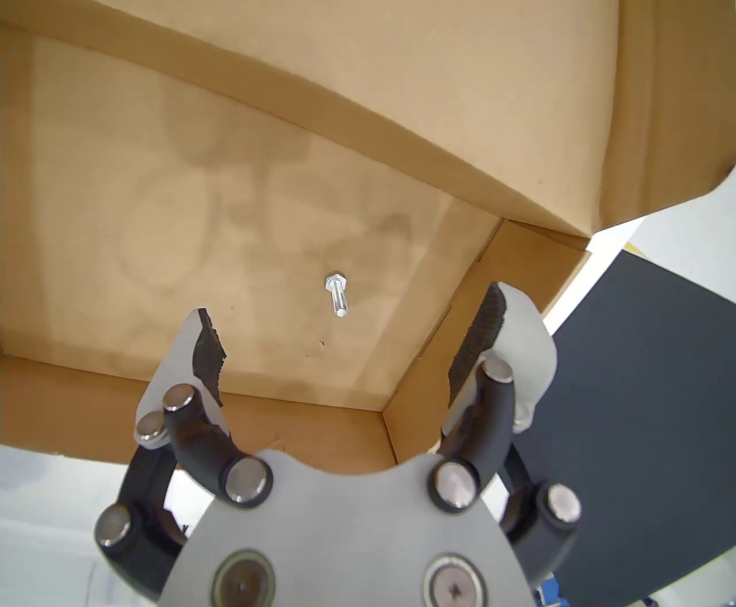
Query: The surface at (594,541) is how far from the small silver bolt at pixel (336,294)? (in cm)
Result: 88.2
Query: camera to the surface at (594,541) longer than camera to the surface at (452,183)?
Result: Yes
Query: Please report the distance between the lens and the surface at (200,43). (in cm)
Result: 7.6
Query: Which sits closer to the camera, the surface at (613,481) or the surface at (345,152), in this frame?
Result: surface at (345,152)
Query: Depth ordering question: the small silver bolt at pixel (336,294) in front of the surface at (552,399) relative to the camera?
Result: Yes
Query: Find the distance between the surface at (265,34) and the camera. (in cm)
Result: 7.4
